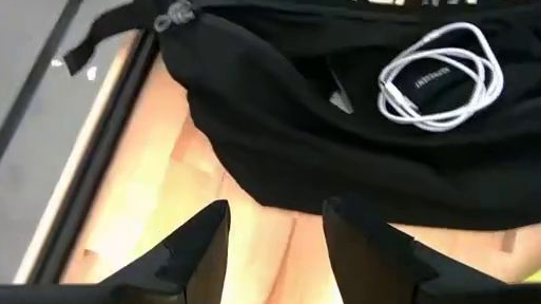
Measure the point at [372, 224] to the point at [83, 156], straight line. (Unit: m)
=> Just about 0.297 m.
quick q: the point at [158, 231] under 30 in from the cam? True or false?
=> true
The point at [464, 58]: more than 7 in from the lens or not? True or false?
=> true
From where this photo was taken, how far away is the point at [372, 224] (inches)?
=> 3.4 in from the camera.
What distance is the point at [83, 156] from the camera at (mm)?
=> Somewhere near 306 mm.
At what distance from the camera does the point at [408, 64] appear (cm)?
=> About 29.5 cm.
